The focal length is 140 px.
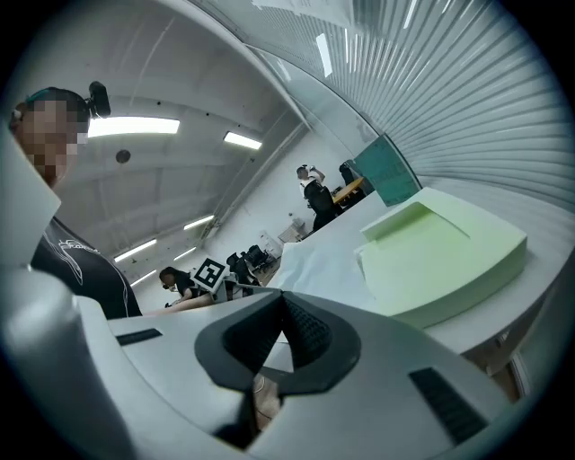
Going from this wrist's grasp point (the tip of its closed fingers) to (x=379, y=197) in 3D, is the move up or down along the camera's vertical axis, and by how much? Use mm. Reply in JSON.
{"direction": "up", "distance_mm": 232}

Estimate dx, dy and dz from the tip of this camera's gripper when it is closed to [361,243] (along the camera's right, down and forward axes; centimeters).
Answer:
(27.6, 0.3, 34.1)

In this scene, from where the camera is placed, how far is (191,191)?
4008 millimetres

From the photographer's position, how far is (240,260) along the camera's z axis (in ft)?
8.682

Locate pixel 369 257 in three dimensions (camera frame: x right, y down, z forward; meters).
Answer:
(0.239, 0.084, 0.349)

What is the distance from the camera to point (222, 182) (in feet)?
15.936

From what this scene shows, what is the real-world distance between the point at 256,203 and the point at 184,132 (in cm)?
347.4

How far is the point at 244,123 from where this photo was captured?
312.7cm

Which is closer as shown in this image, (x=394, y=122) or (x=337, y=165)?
(x=394, y=122)

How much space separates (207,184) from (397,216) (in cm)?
532.7

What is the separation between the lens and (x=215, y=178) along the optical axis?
14.349ft

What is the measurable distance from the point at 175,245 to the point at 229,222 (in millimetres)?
3034

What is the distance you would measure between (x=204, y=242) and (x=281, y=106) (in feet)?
22.187

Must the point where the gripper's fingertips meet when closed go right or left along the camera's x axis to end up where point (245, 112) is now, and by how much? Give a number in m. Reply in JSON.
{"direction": "left", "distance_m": 1.037}

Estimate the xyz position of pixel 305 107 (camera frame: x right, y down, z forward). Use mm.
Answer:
(284, -1736, 1564)

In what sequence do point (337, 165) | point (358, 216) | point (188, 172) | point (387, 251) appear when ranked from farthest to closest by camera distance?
point (337, 165), point (188, 172), point (358, 216), point (387, 251)

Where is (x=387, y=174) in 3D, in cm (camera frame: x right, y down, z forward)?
(37.8, -19.9, 41.9)

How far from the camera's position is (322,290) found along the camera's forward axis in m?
0.390

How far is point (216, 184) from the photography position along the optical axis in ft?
15.497

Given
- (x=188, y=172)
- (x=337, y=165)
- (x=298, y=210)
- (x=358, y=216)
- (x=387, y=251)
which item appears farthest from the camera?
(x=298, y=210)

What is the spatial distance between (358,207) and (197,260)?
721.6 cm

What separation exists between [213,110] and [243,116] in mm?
937

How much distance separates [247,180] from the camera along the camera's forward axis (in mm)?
4672

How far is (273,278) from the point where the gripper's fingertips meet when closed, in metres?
0.803

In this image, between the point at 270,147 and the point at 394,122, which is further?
the point at 270,147

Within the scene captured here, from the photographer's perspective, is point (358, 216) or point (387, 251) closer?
point (387, 251)

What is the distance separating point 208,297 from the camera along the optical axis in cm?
23.9
